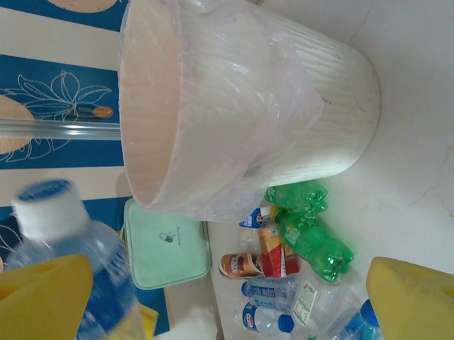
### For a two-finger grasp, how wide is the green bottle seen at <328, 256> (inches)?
2.3 in

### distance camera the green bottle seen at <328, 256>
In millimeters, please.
404 mm

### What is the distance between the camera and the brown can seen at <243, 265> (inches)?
23.4 in

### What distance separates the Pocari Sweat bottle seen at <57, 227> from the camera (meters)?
0.146 m

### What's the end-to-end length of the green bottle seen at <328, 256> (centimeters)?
15.9 cm

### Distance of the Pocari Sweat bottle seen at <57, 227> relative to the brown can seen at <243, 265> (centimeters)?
49.8 cm

